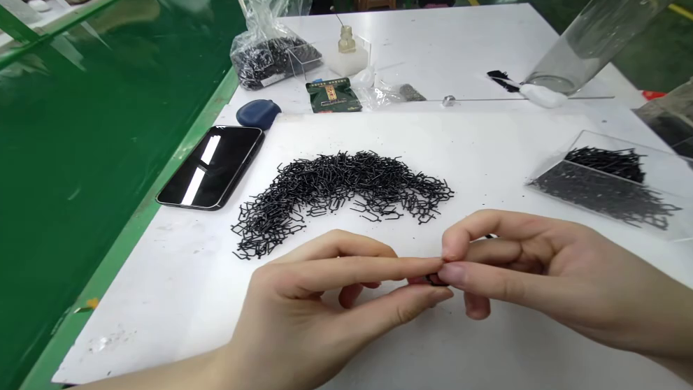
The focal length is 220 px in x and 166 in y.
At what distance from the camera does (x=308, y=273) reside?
0.10 metres

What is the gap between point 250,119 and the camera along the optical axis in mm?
330

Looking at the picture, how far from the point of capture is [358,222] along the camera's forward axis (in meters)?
0.21

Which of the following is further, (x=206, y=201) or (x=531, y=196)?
(x=206, y=201)

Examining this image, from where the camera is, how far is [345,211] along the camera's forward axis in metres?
0.22

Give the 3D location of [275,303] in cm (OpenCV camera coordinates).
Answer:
(-3.3, 6.6, 9.4)

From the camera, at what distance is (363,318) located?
3.79 inches

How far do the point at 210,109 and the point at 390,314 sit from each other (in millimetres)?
468

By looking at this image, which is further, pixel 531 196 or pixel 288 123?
pixel 288 123

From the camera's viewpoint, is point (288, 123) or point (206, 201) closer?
point (206, 201)

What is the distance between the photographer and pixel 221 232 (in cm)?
23.0

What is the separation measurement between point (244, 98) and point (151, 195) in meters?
0.26

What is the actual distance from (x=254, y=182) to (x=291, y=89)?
27.4 centimetres

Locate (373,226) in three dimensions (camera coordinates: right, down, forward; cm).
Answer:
(2.5, 4.0, 20.4)

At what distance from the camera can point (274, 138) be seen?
0.972ft

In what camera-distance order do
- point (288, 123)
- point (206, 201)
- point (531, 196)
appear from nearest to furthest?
point (531, 196)
point (206, 201)
point (288, 123)

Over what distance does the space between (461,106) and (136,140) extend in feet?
5.99

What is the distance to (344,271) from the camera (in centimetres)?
10.2

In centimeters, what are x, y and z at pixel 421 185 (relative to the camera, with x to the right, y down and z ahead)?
(7.6, -1.1, 22.9)

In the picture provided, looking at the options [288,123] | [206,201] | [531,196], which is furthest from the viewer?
[288,123]

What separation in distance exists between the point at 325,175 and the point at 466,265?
0.17 meters

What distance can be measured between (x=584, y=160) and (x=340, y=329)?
25.3 centimetres

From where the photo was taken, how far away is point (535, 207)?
21.0 centimetres
